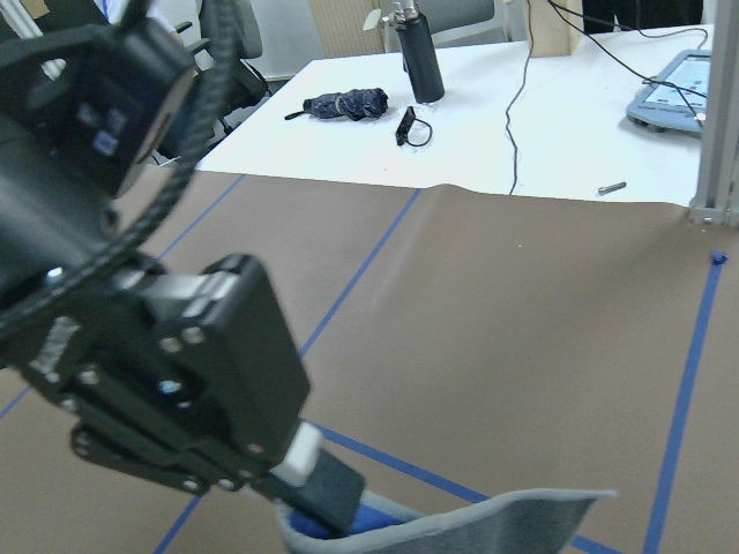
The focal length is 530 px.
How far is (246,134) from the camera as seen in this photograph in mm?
1435

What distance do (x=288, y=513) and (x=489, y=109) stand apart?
106.1 centimetres

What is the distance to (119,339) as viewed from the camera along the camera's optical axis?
146 mm

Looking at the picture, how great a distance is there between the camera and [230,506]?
0.540m

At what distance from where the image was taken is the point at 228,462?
0.560ft

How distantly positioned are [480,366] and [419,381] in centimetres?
6.7

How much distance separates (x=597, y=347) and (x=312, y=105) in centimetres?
103.1

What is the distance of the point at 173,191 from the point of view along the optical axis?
0.139m

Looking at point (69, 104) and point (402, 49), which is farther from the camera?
point (402, 49)

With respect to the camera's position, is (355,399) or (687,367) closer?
(687,367)

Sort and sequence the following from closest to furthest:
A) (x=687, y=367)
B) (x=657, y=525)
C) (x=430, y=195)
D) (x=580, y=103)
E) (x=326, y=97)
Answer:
(x=657, y=525), (x=687, y=367), (x=430, y=195), (x=580, y=103), (x=326, y=97)

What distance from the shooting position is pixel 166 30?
175 mm

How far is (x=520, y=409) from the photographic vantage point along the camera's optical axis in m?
0.511

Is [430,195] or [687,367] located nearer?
[687,367]

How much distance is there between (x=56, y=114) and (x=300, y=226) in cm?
67.9

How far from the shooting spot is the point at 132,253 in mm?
143

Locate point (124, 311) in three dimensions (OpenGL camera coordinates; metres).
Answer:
(-0.064, -0.009, -0.139)

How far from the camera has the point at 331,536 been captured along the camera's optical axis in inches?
7.44

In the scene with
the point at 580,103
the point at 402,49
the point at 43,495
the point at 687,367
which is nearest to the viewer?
the point at 687,367

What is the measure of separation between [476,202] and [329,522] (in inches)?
24.26

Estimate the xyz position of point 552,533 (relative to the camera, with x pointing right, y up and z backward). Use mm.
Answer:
(87, -124, -256)

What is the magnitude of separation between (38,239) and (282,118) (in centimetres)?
136.3

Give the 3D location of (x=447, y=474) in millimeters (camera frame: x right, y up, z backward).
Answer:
(70, -183, -489)
